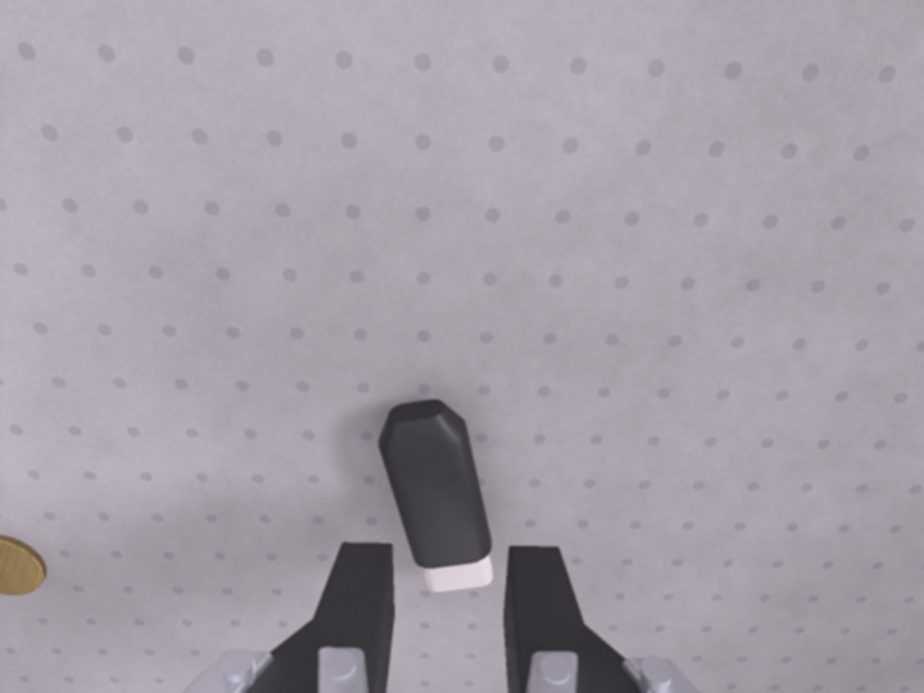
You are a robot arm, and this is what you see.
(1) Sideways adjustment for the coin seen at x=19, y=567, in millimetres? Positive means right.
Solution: -107
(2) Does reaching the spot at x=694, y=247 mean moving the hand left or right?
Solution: right
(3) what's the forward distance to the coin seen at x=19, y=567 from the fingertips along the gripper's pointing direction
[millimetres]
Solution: 26
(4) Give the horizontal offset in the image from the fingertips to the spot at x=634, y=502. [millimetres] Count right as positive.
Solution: +43
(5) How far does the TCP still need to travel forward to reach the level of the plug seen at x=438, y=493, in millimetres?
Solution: 16
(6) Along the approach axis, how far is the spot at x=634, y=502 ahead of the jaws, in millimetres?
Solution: 28
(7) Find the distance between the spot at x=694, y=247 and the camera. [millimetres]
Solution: 122
